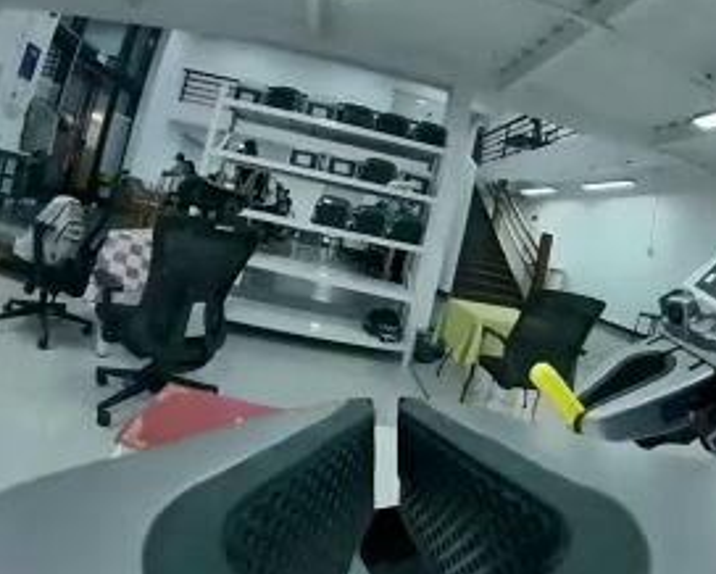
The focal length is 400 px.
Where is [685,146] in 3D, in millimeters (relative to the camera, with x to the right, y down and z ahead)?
(3845, -1482, 3595)

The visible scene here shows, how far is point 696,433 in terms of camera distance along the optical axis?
0.260 meters

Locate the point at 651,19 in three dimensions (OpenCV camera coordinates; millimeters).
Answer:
(2005, -1721, 1886)

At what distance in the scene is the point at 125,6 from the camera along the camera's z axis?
300.8cm

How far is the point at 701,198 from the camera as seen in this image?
3993 millimetres

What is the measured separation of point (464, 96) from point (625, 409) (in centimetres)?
380.5

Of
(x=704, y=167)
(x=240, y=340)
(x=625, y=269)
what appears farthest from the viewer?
(x=625, y=269)

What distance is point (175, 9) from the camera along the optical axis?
3.049 meters

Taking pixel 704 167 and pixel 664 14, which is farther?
pixel 704 167

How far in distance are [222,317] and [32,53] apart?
489.6 centimetres

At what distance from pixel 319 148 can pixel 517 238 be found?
3.160 m

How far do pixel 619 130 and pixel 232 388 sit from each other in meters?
4.484

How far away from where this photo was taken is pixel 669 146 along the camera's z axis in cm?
347.7

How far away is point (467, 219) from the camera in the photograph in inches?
204.02

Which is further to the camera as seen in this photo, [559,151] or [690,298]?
[559,151]

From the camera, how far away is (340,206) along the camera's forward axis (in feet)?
10.639

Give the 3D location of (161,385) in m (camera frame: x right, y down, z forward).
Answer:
(-0.963, 0.512, 1.904)

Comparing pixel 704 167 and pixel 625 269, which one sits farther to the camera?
pixel 625 269

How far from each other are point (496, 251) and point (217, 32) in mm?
4286

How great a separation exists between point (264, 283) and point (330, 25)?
8.933 feet

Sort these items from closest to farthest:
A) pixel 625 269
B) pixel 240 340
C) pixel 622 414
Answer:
pixel 622 414, pixel 240 340, pixel 625 269

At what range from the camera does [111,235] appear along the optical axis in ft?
6.908

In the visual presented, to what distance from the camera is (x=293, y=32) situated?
3171mm
